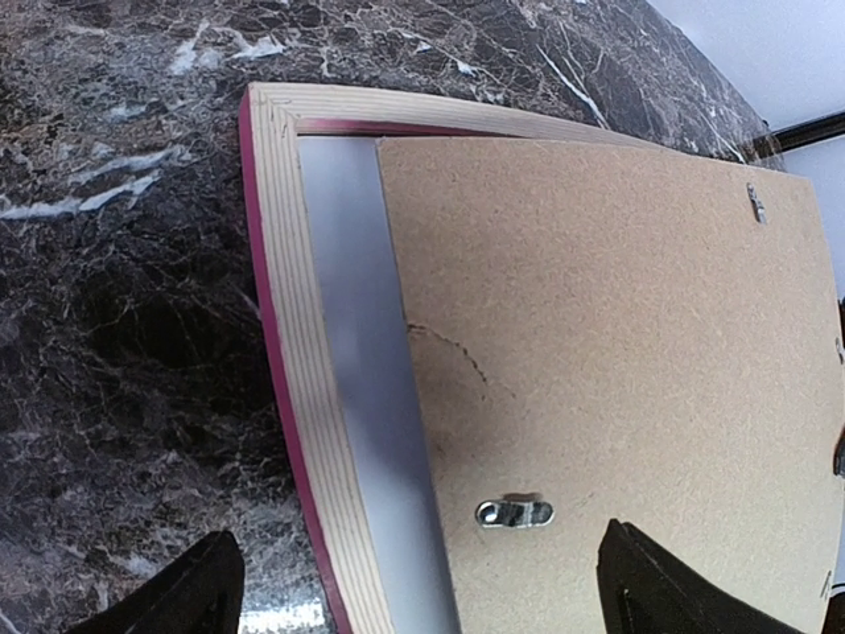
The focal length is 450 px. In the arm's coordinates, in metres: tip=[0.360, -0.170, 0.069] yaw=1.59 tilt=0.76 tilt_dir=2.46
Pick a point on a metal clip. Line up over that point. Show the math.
Metal clip: at (518, 511)
Where the gripper would land: (333, 504)
Gap right in the picture ≈ 0.044 m
Gap up in the picture ≈ -0.001 m
Picture right, in the arm's axes = (cos(yaw), sin(yaw)) = (cos(1.59), sin(1.59)) = (-0.019, 1.000)
Picture up, in the arm's axes = (-sin(yaw), cos(yaw)) = (-1.000, -0.019)
Move = gap right × picture right + gap up × picture up = 0.044 × (-0.019, 1.000) + (-0.001) × (-1.000, -0.019) = (0.000, 0.044) m
Target = tip + move = (0.360, -0.170) + (0.000, 0.044) = (0.360, -0.126) m
Distance to move = √(0.000² + 0.044²) = 0.044 m
Lined up already (within 0.02 m)? 0.044 ≥ 0.02, so no
